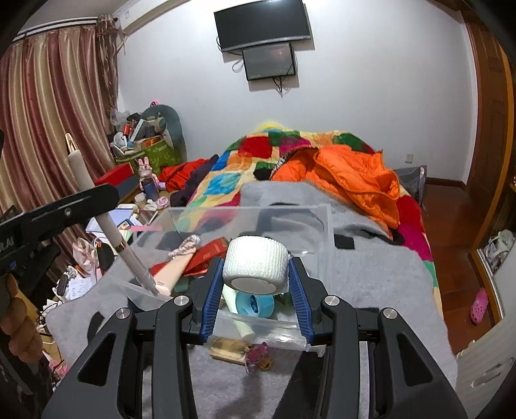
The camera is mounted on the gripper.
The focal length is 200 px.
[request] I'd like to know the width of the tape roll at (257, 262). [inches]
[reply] Approx. 1.4 inches.
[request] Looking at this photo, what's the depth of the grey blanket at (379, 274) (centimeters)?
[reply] Approx. 21.4 centimeters.
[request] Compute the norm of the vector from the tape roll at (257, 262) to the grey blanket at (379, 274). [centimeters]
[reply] Approx. 20.2 centimeters.
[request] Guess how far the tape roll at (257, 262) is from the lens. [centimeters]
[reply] Approx. 10.3 centimeters.
